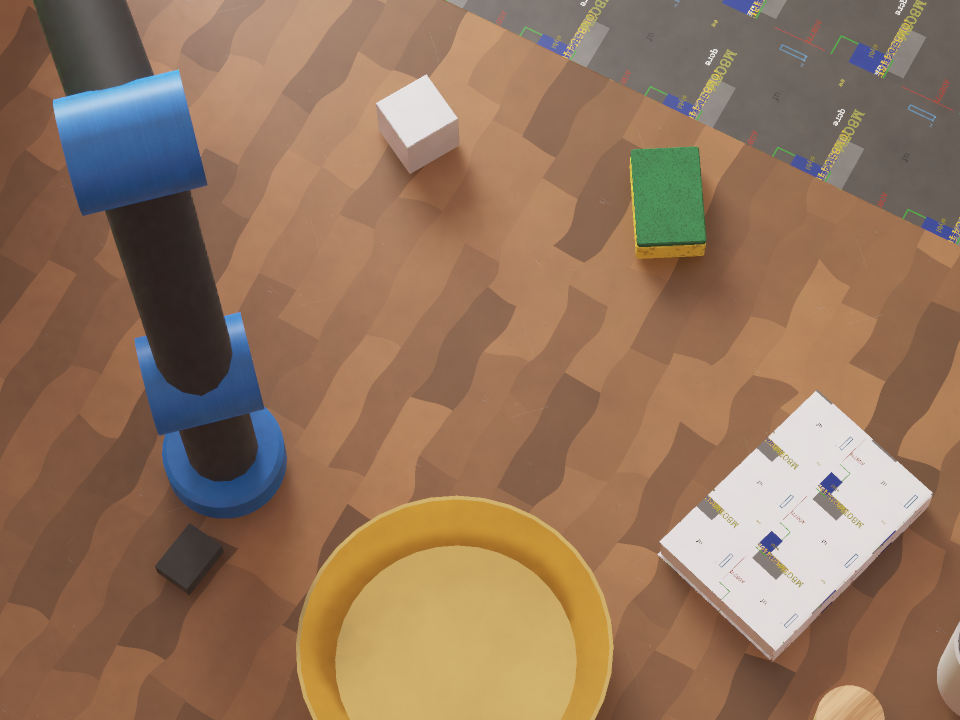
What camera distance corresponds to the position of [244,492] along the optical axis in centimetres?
210.6

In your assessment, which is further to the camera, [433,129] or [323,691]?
[433,129]

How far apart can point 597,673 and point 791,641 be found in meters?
0.156

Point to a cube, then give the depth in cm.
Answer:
[418,124], 220.8 cm

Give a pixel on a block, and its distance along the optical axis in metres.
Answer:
(189, 559), 2.106 metres

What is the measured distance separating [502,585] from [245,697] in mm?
216

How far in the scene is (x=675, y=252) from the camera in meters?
2.202

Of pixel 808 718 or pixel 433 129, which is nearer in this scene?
pixel 808 718

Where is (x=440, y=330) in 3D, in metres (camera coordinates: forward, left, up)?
(2.192, 0.032, 0.024)

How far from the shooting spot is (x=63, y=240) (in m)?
2.228

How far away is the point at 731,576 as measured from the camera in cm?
207.7

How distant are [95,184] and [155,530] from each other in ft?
1.806

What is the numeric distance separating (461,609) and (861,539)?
1.028 ft

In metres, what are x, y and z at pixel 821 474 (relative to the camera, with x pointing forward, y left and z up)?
(2.106, -0.266, -0.089)

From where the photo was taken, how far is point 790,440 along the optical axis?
2.117 m

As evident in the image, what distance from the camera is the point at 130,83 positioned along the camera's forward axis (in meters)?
1.658

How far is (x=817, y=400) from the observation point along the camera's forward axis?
212.9 centimetres

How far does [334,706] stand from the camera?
81.09 inches
